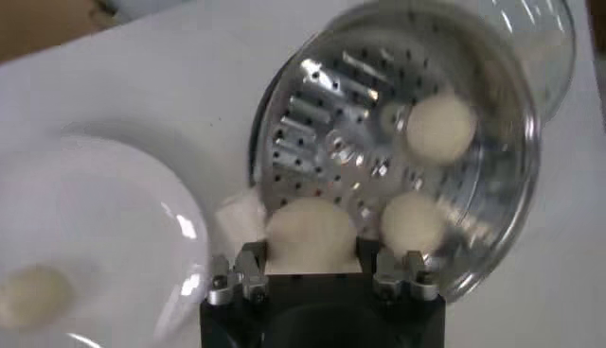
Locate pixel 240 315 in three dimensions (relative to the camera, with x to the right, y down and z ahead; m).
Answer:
(-0.028, 0.059, 0.135)

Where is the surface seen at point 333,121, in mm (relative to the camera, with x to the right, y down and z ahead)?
(31, -63, 340)

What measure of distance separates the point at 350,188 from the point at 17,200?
16.79 inches

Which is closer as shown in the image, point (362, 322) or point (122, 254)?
point (362, 322)

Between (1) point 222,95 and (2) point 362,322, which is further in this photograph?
(1) point 222,95

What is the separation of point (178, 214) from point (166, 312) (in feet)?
0.499

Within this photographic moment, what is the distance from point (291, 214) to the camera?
0.241m

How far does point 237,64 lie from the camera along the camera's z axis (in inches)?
17.67

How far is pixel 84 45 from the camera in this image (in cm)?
40.1

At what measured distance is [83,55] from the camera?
402 millimetres

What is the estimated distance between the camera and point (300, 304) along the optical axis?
5.55 inches

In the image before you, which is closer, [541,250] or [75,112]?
[75,112]

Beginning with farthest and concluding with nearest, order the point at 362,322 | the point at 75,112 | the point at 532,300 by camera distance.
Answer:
the point at 532,300, the point at 75,112, the point at 362,322

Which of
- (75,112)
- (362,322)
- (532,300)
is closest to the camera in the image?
(362,322)

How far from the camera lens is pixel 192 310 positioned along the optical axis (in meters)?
0.478

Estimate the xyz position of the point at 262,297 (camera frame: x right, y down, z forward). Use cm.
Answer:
(-2.0, 5.6, 14.7)

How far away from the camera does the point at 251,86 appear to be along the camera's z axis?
458mm

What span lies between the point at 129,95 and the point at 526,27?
65.4cm

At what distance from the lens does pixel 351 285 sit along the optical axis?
0.514 feet

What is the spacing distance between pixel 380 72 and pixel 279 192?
0.173 meters

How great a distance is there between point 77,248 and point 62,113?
0.603ft

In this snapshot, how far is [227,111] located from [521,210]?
0.388 m

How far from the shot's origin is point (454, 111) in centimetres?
32.3
